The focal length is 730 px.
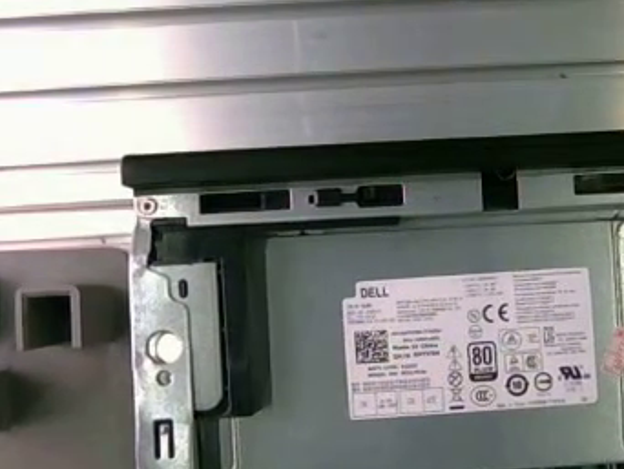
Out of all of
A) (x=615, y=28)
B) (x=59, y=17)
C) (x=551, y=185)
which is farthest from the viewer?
(x=59, y=17)

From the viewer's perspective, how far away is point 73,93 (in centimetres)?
40.5

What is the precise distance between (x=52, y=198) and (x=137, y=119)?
0.203ft

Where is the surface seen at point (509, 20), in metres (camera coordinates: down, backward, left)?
(-0.115, -0.386, -0.107)

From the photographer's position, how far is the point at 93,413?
0.385 metres

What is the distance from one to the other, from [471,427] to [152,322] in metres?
0.101

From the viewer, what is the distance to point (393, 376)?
221mm

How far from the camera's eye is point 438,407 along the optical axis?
0.219m

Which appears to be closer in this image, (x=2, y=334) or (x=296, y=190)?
(x=296, y=190)

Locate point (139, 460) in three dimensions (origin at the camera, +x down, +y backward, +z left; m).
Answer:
(0.066, -0.213, 0.050)

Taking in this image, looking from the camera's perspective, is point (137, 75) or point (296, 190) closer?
point (296, 190)

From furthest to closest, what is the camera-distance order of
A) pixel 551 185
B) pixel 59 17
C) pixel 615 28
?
pixel 59 17
pixel 615 28
pixel 551 185

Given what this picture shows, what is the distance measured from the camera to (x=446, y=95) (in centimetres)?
38.6

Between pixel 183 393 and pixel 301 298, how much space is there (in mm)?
45

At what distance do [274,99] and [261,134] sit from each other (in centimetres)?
2.0

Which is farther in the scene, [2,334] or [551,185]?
[2,334]

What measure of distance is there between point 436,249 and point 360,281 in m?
0.026

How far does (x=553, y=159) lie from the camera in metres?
0.210

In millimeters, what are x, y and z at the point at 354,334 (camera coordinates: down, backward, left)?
(31, -223, -13)

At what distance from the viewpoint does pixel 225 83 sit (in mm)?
397

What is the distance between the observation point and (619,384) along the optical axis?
8.44 inches

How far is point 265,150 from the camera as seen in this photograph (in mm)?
219

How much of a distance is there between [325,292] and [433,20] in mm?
221
